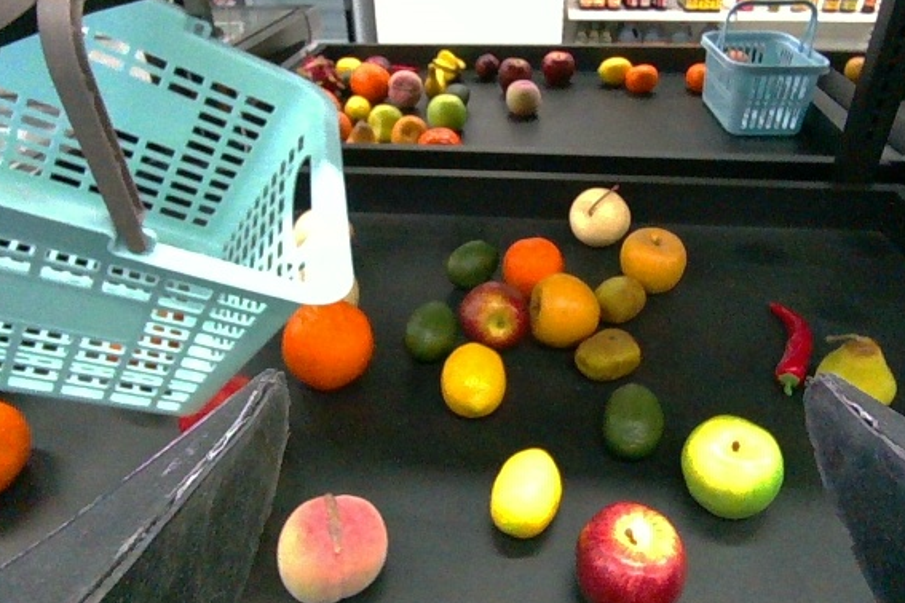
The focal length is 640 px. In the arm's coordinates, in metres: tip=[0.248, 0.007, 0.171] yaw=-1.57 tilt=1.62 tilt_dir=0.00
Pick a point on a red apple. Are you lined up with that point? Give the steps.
Red apple: pixel (631, 562)
Spot straight below the gripper: below the image
Gap right in the image ≈ 0.084 m
Gap up in the image ≈ 0.224 m
Image right, in the arm's axes = (cos(yaw), sin(yaw)) = (cos(-1.57), sin(-1.57)) = (0.001, -1.000)
Image up, in the arm's axes = (-sin(yaw), cos(yaw)) = (1.000, 0.001)
Move = gap right × image right + gap up × image up = 0.084 × (0.001, -1.000) + 0.224 × (1.000, 0.001) = (0.224, -0.084) m
New position = tip + move = (0.248, 0.007) + (0.224, -0.084) = (0.472, -0.077) m
Distance to move = √(0.224² + (-0.084)²) = 0.239 m
Lined up (within 0.02 m)? 0.239 ≥ 0.02, so no
